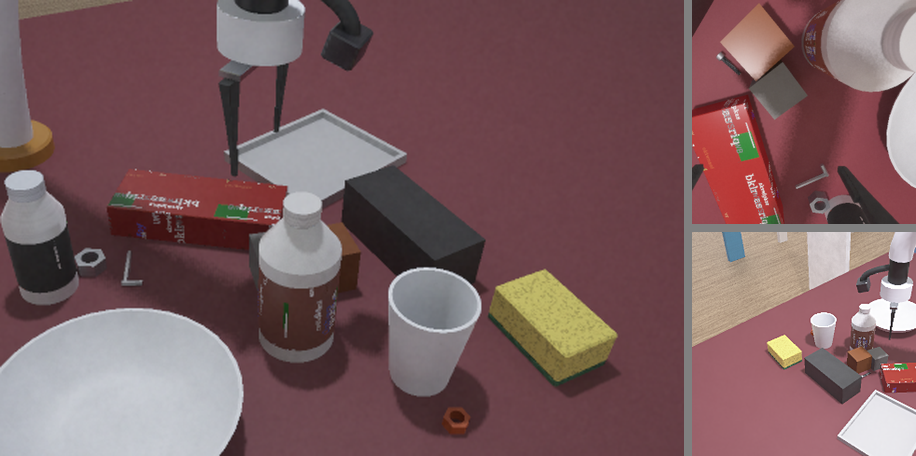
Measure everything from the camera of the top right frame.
Q: In three-dimensional space, how far apart are the box seen at (736, 165) and the bottle seen at (872, 39) (centimeters)? No need to be exact. Leave out the unit.
A: 19
Q: Looking at this photo, is the bolt seen at (722, 58) or the hex key seen at (815, 178) farther from where the picture was taken?
A: hex key
Q: depth from camera for the nut seen at (818, 205)
I need it in centimeters. No need to be exact. Leave out the unit.
A: 30
Q: Which has more distance from the camera: the bottle seen at (872, 39) or the box seen at (736, 165)?
A: box
